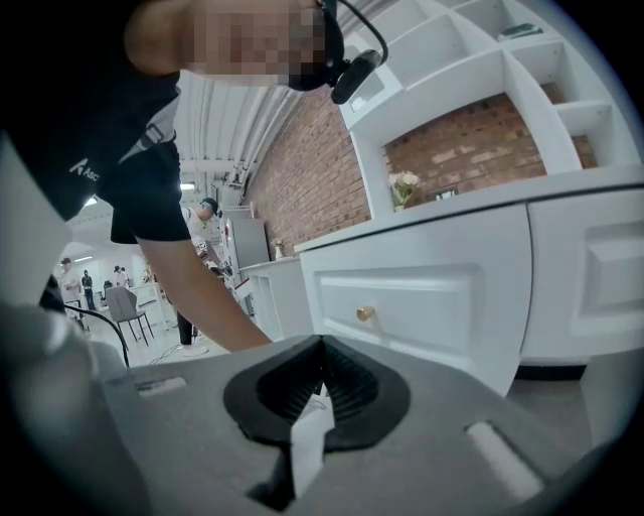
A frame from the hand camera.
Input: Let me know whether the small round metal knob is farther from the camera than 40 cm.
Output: no
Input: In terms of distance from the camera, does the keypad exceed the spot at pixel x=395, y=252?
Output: can't see any keypad
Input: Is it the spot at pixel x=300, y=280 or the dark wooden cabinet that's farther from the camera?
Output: can't see any dark wooden cabinet
